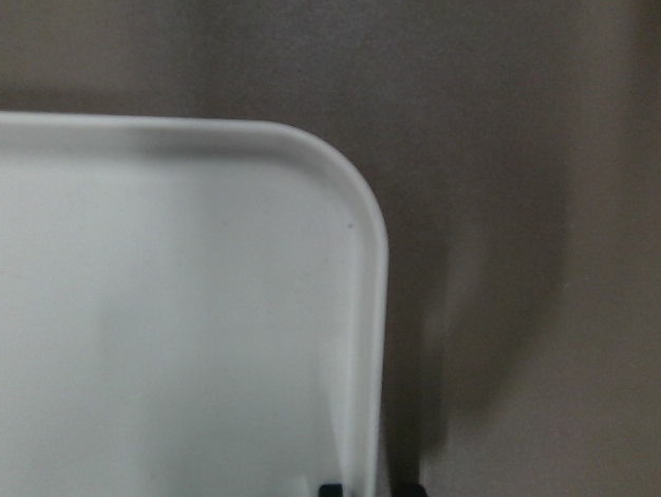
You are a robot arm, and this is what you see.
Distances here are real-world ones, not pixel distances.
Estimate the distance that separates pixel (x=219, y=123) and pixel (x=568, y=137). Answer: Best guess: 101 mm.
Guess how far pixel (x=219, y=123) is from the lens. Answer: 135 mm, roughly.
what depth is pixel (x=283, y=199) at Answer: The depth is 142 mm.
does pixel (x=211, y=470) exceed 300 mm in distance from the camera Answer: No.
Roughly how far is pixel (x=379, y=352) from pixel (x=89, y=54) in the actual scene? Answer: Around 117 mm, point to point.
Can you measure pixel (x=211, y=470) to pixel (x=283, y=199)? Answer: It comes to 85 mm.
